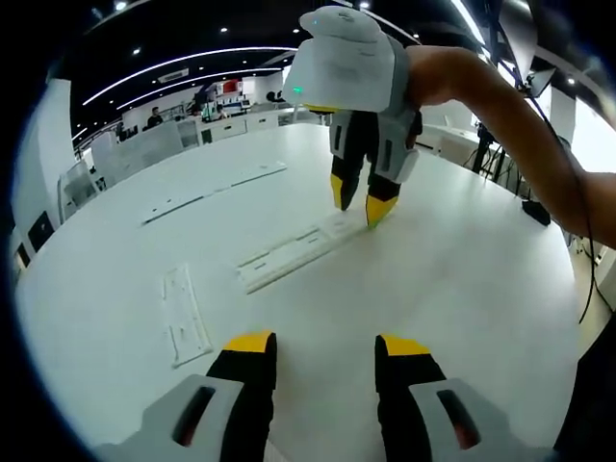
Operator: Taking 26cm as the threshold, is the surface at (243,164) beyond it from the camera? Yes or no?
Robot: yes
Operator: In this image, is the surface at (318,167) over 20cm away from the camera? Yes or no?
Robot: yes
Operator: How much distance separates the camera from the surface at (473,320)? Tell me briefly.
Robot: 12.5cm.
Operator: Please give distance of the surface at (318,167) from the surface at (399,73). Tell me briefly.
Robot: Estimated: 28.7cm.
Operator: The surface at (399,73) or the surface at (167,179): which one is nearer the camera? Tell me briefly.
Robot: Looks like the surface at (399,73).
Operator: Is the surface at (234,138) at a shallower depth than the surface at (397,255)? Yes or no?
Robot: no
